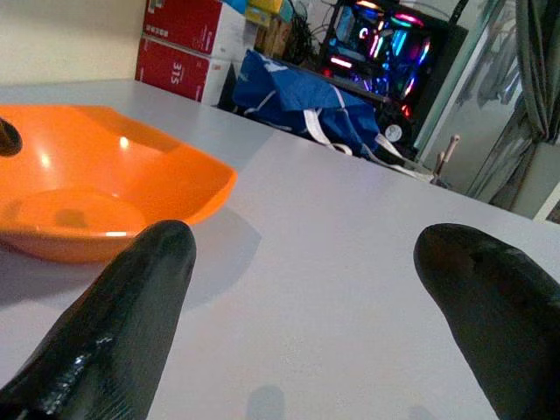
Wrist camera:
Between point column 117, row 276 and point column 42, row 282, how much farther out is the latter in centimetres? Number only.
12
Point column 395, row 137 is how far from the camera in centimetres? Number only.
101
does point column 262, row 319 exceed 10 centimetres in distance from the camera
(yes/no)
Yes.
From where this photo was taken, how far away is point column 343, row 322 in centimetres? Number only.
24
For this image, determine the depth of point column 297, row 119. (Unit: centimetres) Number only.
82
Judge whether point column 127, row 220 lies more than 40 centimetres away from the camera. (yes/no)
No.
